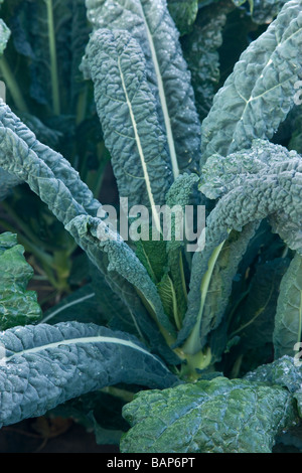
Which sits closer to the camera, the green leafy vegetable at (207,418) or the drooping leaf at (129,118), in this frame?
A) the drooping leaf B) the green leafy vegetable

B)

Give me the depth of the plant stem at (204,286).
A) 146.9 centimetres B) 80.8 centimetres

B)

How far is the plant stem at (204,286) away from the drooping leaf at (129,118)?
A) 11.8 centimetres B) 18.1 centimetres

B)

